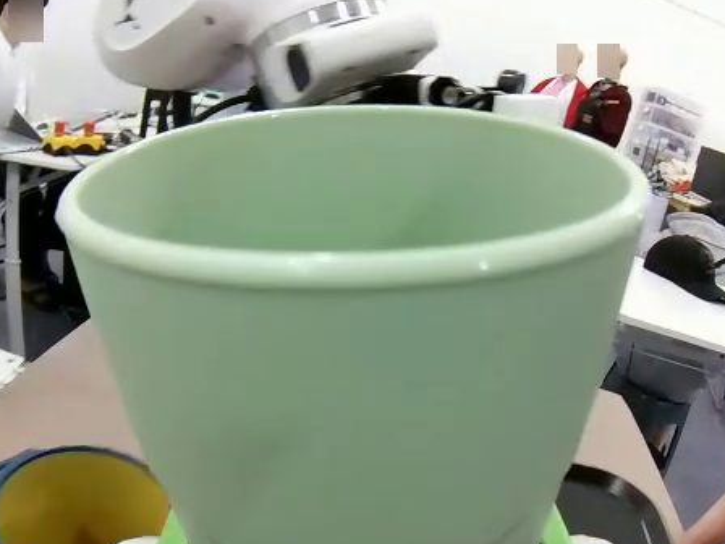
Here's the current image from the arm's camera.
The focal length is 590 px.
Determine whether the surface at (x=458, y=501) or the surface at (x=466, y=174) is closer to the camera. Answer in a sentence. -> It looks like the surface at (x=458, y=501) is nearer.
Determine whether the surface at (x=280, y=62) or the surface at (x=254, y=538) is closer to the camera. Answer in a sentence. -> It looks like the surface at (x=254, y=538) is nearer.
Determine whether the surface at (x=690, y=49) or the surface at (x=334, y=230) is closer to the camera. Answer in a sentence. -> It looks like the surface at (x=334, y=230) is nearer.
